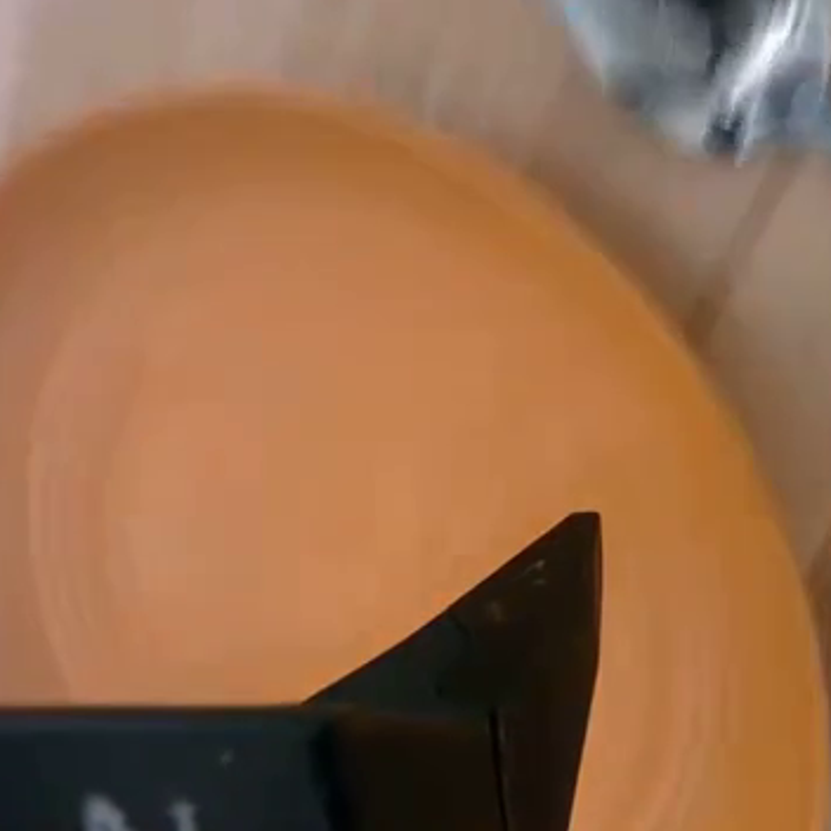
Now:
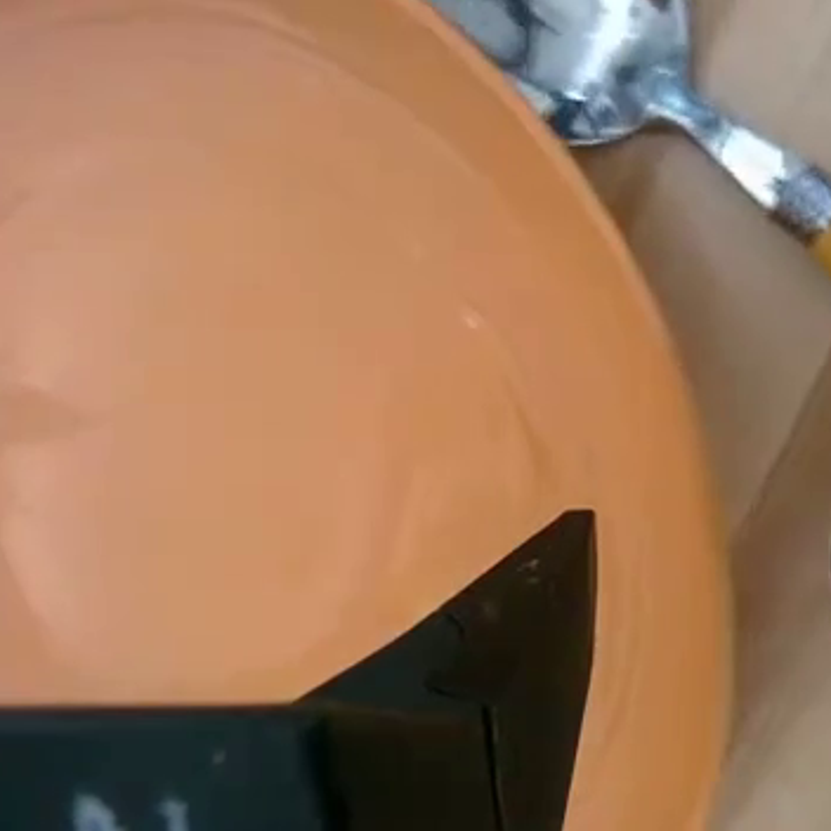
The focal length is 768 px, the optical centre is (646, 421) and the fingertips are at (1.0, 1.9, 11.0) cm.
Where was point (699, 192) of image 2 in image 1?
[826, 210]
